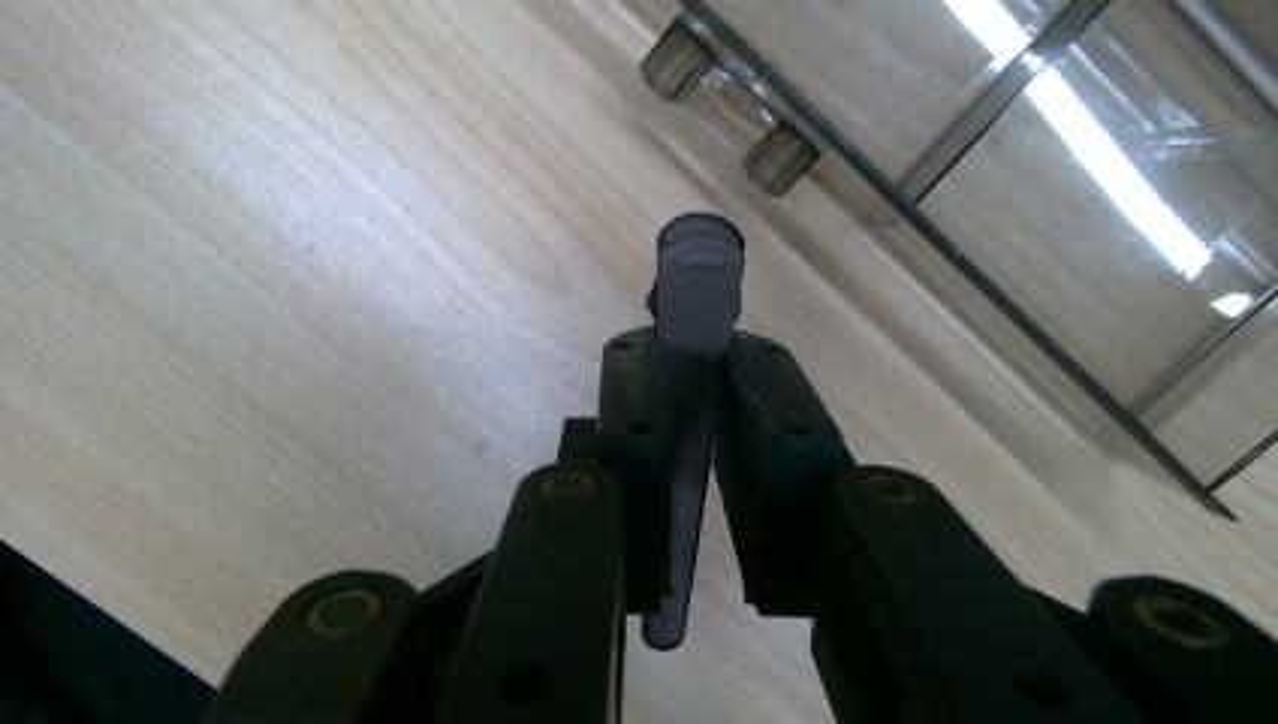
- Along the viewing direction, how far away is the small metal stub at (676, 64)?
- 0.11 meters.
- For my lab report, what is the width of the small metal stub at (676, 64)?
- 0.01 meters.
